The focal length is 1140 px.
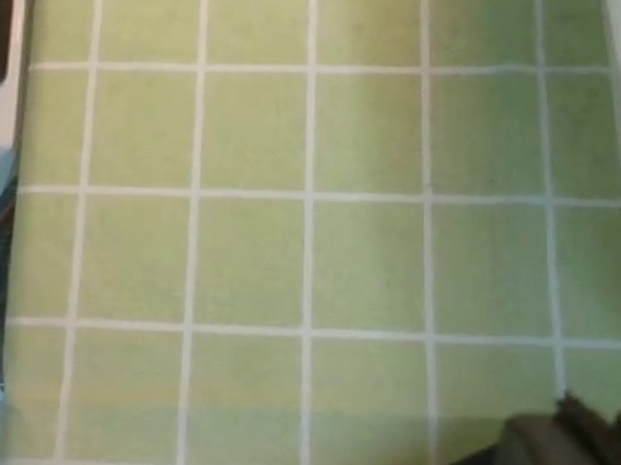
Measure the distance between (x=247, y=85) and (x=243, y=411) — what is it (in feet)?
0.384

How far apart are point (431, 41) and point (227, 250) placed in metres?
0.107

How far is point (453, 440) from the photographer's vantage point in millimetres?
377

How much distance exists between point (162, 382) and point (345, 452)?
0.064m

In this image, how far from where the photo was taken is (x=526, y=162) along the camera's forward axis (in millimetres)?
406

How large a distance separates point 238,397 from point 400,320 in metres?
0.059

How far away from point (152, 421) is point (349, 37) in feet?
0.508

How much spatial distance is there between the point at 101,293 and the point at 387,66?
0.130m

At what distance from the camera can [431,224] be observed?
0.398m

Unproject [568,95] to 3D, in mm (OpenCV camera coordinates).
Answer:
(89, -48, 414)

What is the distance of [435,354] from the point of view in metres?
0.385

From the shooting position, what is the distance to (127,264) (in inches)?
15.39

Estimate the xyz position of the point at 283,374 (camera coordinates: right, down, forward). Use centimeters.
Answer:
(-0.9, 4.7, 38.1)

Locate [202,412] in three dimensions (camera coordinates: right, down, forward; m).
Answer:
(-0.035, 0.059, 0.377)

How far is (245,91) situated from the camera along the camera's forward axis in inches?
16.20

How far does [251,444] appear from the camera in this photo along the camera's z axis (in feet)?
1.227

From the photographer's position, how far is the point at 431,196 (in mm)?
401

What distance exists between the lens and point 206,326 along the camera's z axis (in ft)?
1.264
